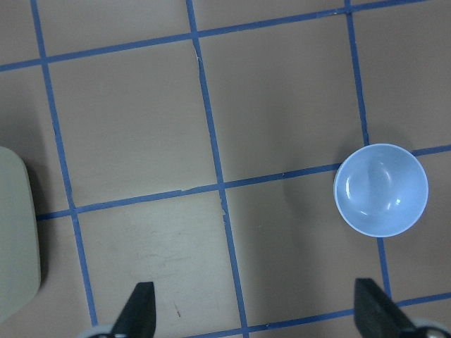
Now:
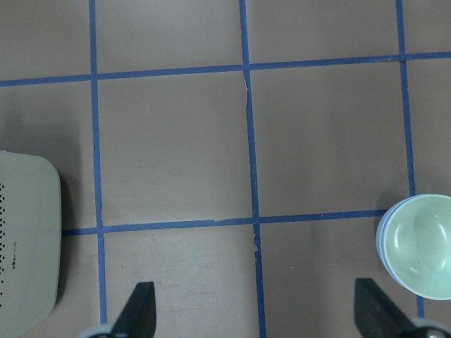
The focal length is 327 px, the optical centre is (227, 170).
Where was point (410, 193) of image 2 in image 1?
[365, 145]
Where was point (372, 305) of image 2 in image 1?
on the gripper
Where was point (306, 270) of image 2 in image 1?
[272, 226]
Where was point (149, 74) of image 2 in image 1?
[99, 52]
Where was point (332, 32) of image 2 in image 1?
out of view
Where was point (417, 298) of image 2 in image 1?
[377, 241]
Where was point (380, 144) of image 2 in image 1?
[333, 99]
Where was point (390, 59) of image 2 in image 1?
[336, 13]
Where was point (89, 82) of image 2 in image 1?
[39, 66]
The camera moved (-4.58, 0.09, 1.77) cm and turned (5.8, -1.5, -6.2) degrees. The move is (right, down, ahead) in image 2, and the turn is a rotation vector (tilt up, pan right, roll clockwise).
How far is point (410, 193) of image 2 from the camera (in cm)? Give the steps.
Match in image 1: (365, 145)
Lens distortion: small
Corrected for the turn = (365, 145) rotated by (-5.8, 1.5, 6.2) degrees = (375, 194)
Disparity in x = 375 − 410 = -35 px
Pixels from centre = 375 − 227 = 148 px
Depth = (focal length × move right − pixels from centre × move ahead) / disparity = (327 × (-4.58) − 148 × 1.77) / (-35) = (-1497.66 − 261.96) / (-35) = -1759.62 / (-35) = 50.3 cm
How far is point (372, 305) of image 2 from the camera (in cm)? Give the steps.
Match in image 1: it moves with the camera, so can't triangulate
Depth by eye ≈ 12.7 cm
